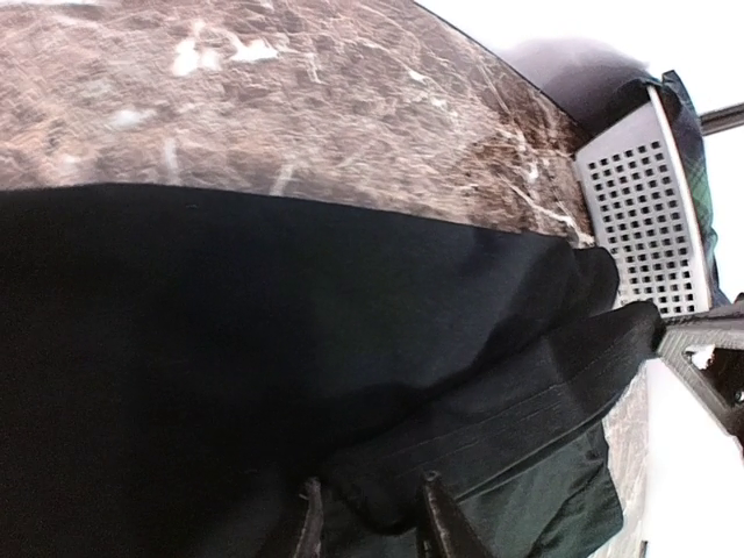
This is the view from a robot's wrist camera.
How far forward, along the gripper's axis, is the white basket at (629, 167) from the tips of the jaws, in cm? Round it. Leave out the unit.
24
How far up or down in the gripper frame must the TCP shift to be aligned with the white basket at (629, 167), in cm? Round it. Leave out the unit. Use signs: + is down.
-6
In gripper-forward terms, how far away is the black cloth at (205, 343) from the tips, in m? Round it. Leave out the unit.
0.02
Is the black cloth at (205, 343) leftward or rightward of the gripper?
left
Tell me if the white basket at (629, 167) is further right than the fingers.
Yep.
